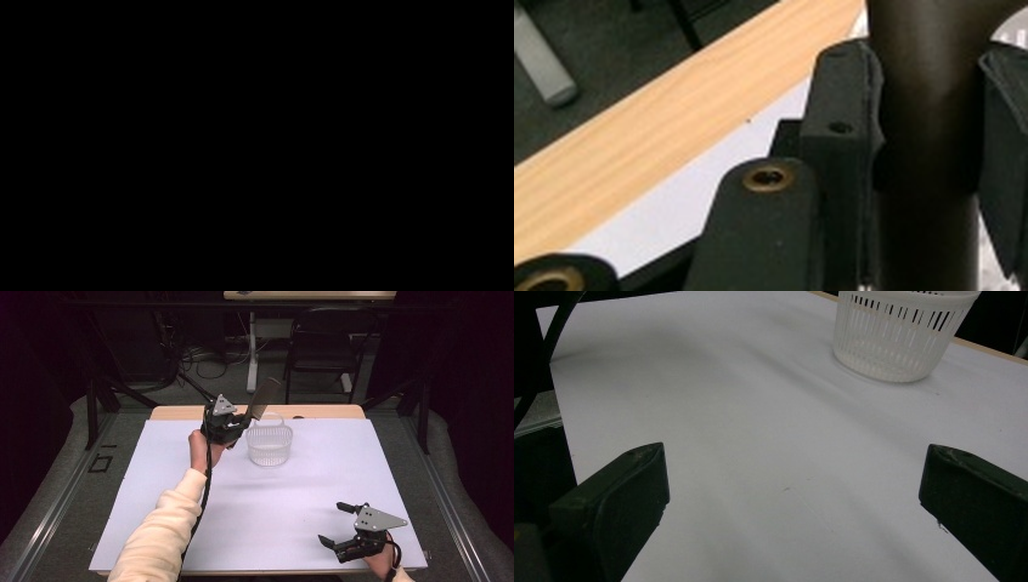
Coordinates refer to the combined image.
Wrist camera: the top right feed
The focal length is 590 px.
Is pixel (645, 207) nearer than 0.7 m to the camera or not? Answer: Yes.
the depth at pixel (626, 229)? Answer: Pixel (626, 229) sits about 33.2 cm away.
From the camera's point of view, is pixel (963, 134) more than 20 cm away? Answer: No.
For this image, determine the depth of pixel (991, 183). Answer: Around 9.1 cm.
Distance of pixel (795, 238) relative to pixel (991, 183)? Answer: Close to 4.1 cm.
